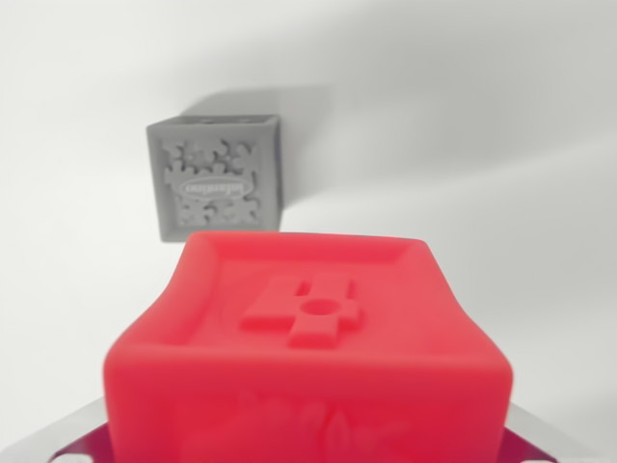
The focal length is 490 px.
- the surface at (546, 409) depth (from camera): 12 in
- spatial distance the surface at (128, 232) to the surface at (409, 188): 6 in
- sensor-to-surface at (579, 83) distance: 10 in
